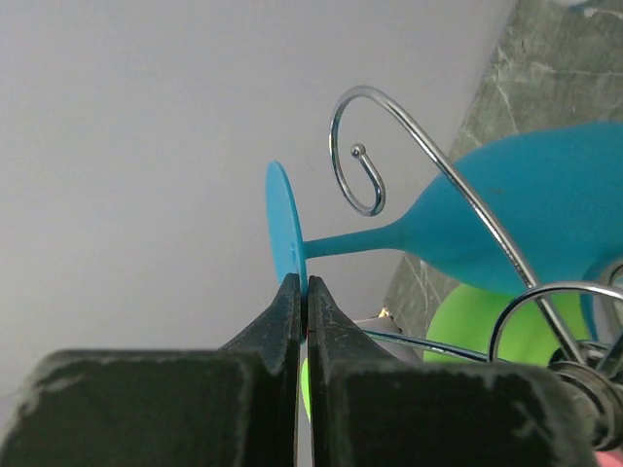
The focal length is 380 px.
In this picture, how far from the camera is the surface at [197, 342] (centimeters)? Roughly is fine. Tell me briefly.
About 58 cm.
What's the distance to the surface at [593, 217] from the camera position (centimeters)? Roughly is fine. Tell me briefly.
Roughly 15 cm from the viewpoint.
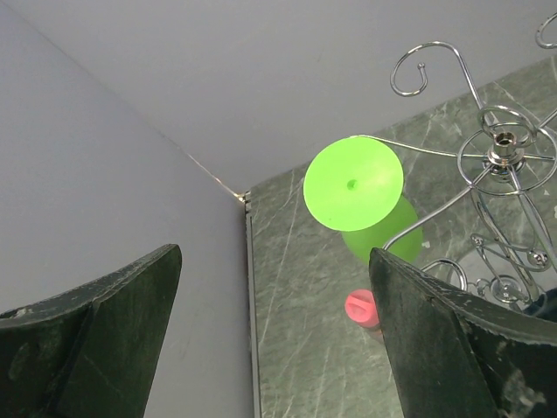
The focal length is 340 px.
In this picture, how far from the camera is the surface at [234, 299] (centimeters)? Roughly is fine. Tell me briefly.
About 66 cm.
What's the distance to the surface at [532, 24] from the camera position (centimeters)? Roughly is fine. Tell me briefly.
Roughly 55 cm from the viewpoint.
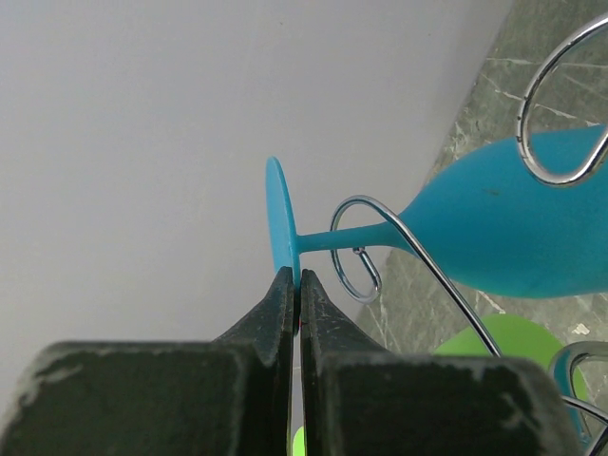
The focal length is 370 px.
In this picture, how far from the camera is the surface at [14, 81] (centimeters)? Roughly is fine. Tell me briefly.
About 29 cm.
What's the distance to the surface at [396, 109] from the camera position (centimeters)? Roughly is fine. Tell me briefly.
Roughly 47 cm from the viewpoint.
